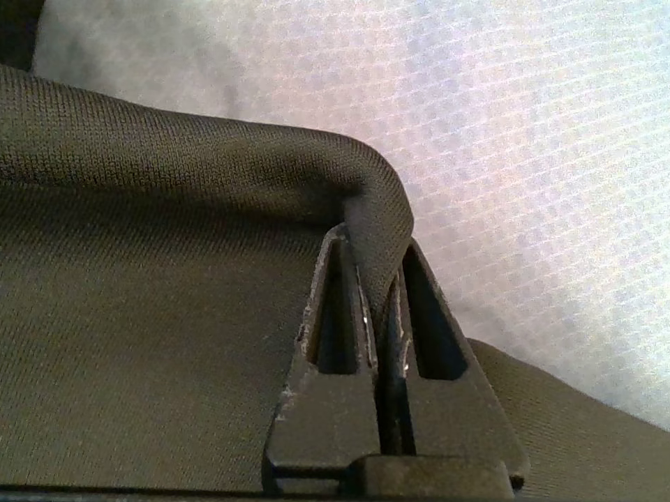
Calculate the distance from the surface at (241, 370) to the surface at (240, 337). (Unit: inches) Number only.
0.4
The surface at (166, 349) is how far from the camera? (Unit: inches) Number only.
5.3
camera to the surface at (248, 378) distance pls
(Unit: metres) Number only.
0.131
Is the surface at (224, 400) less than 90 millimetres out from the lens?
nope
